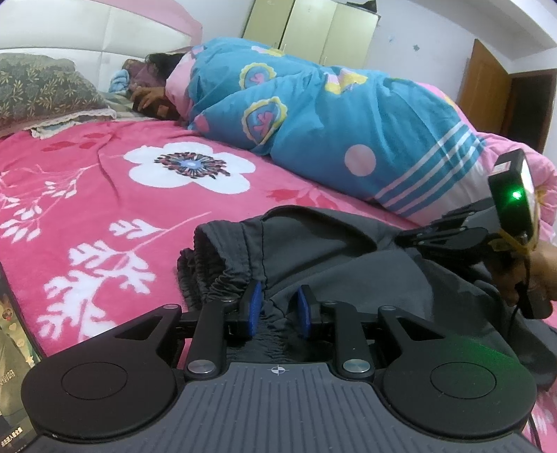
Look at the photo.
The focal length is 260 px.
How far is the pink floral bedspread at (103, 195) away from the blue quilt at (348, 115) (cm)? distance from the pink floral bedspread at (103, 195) to the blue quilt at (348, 115) is roughly 41.2 centimeters
Can you estimate how far point (489, 243) is from point (126, 151) (cm)? The 3D distance between point (126, 151) and point (489, 243) comes to 52.7 centimeters.
What depth does the camera see the pink floral bedspread at (103, 195) at (cm)? The camera sees the pink floral bedspread at (103, 195) at a depth of 24.1 centimeters.
Which has the larger depth value, point (126, 151) or point (331, 32)? In this photo, of point (126, 151) and point (331, 32), the more distant one is point (331, 32).
